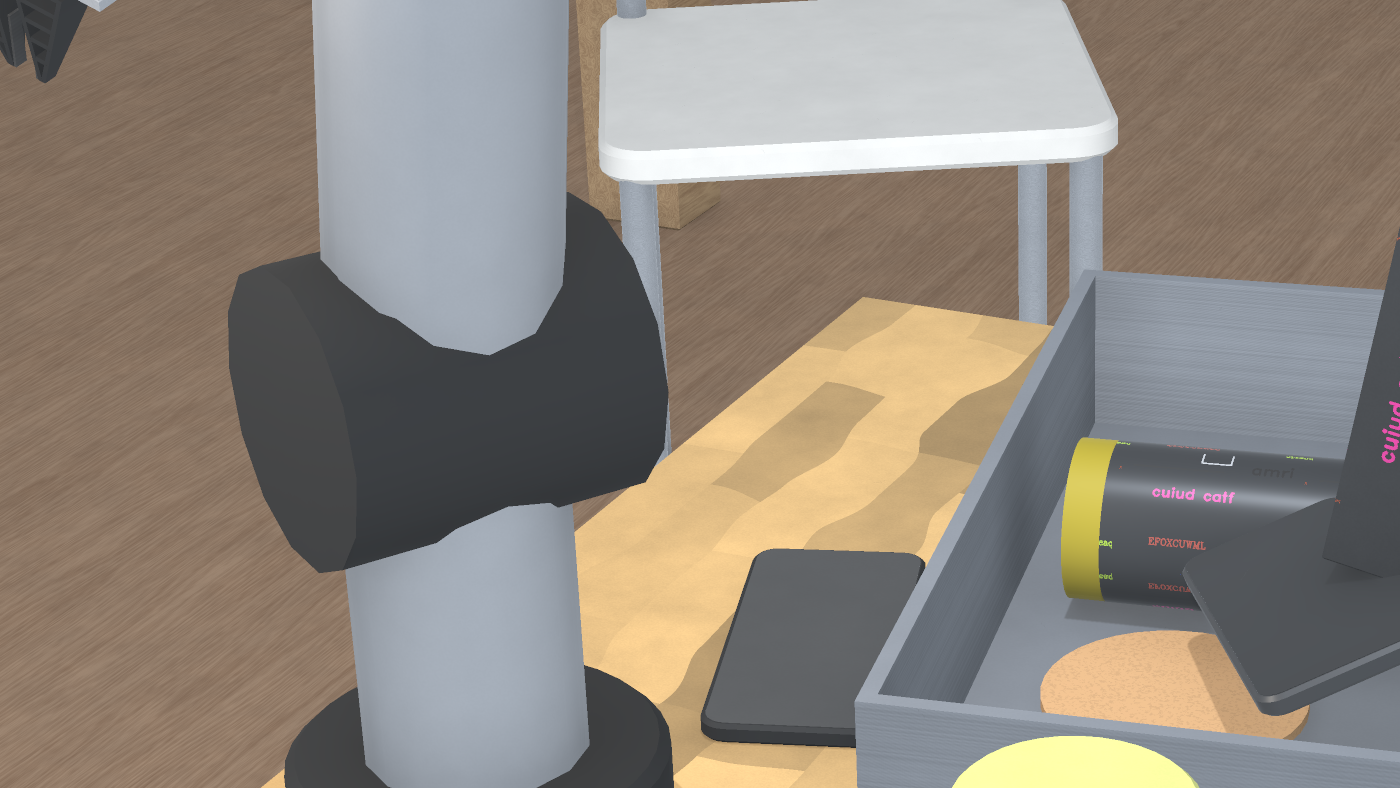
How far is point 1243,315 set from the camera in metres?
1.373

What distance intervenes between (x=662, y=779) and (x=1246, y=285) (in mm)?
413

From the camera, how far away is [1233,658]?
3.627ft

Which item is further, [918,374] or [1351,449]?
[918,374]

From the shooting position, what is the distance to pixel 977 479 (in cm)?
120.1

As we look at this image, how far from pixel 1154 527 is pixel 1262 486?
44 millimetres

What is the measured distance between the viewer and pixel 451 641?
3.454 feet

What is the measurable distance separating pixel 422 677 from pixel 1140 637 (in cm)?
31.1

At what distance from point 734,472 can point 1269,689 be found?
376 mm

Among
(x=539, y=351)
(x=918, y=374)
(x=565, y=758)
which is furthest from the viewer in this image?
(x=918, y=374)

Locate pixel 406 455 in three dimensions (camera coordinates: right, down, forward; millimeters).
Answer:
(-94, 20, 997)

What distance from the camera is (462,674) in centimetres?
105.7

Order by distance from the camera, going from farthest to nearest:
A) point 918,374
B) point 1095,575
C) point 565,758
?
point 918,374, point 1095,575, point 565,758

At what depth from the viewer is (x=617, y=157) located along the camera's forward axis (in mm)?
2603

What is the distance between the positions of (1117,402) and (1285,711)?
360mm

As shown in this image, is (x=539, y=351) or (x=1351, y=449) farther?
(x=1351, y=449)

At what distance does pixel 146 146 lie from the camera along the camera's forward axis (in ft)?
13.450

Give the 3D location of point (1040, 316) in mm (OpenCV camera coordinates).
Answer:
(337, -77, 3079)

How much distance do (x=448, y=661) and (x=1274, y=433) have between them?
48.5 cm

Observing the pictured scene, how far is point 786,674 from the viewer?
3.950 feet

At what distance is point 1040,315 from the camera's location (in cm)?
307.9

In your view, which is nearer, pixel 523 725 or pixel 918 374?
pixel 523 725

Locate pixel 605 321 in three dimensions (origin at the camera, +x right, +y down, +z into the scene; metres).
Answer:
(-0.031, -0.024, 1.028)
